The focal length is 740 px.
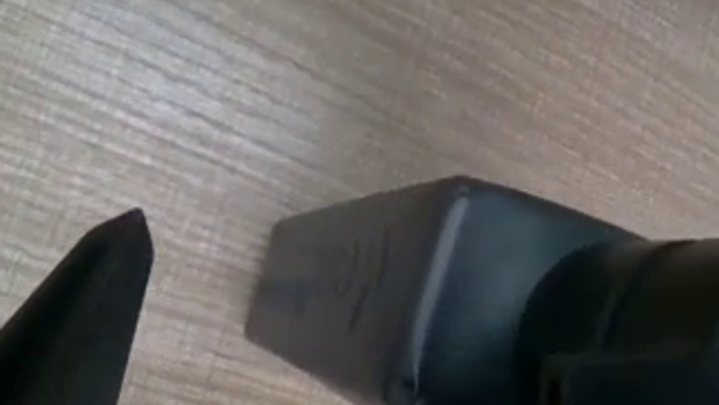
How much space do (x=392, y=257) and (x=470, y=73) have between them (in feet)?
0.354

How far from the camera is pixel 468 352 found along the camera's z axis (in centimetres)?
9.6

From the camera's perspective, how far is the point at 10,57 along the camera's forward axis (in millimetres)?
162

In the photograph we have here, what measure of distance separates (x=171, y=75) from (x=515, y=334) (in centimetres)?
11.1

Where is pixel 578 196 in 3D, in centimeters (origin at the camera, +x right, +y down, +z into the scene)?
(6.5, -0.1, 21.5)

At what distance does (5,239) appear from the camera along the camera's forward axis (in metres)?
0.160

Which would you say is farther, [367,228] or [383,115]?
[383,115]

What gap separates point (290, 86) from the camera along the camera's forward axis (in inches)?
7.27

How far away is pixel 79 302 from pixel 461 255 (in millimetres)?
51

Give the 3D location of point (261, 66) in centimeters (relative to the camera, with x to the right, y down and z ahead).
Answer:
(-2.4, -3.3, 18.2)

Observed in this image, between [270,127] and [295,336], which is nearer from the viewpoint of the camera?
[295,336]

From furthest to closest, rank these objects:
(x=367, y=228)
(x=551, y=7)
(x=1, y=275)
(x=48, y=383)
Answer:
1. (x=551, y=7)
2. (x=1, y=275)
3. (x=367, y=228)
4. (x=48, y=383)

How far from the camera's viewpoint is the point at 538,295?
0.316 ft

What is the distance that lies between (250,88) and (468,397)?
0.356ft

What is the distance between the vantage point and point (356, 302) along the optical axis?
0.116 m

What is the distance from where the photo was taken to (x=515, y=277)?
9.8 centimetres

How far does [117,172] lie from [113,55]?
26mm

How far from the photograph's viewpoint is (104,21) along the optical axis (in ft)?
0.554

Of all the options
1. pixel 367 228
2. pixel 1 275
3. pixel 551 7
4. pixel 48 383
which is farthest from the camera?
pixel 551 7

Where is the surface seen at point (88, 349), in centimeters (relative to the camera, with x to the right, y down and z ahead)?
(-3.5, 1.9, 9.4)

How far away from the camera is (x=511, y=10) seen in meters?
0.209

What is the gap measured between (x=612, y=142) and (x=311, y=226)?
112 mm
